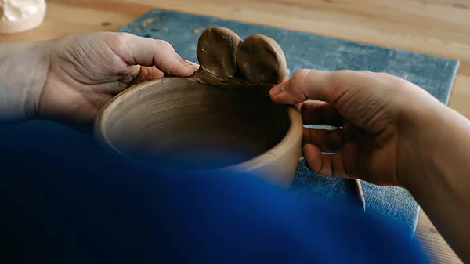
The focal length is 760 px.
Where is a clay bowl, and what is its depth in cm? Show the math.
Location: (203, 128)
Edge pixels: (98, 114), (300, 142)
Apparent size = sqrt((300 - 98)^2 + (142 - 114)^2) = 204 px
True size ≈ 16.0 cm
Depth = focal length * true size / apparent size = 760 * 16.0 / 204 = 59.6 cm
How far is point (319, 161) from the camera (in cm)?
60.5
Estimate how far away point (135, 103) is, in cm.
57.6
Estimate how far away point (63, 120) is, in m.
0.678
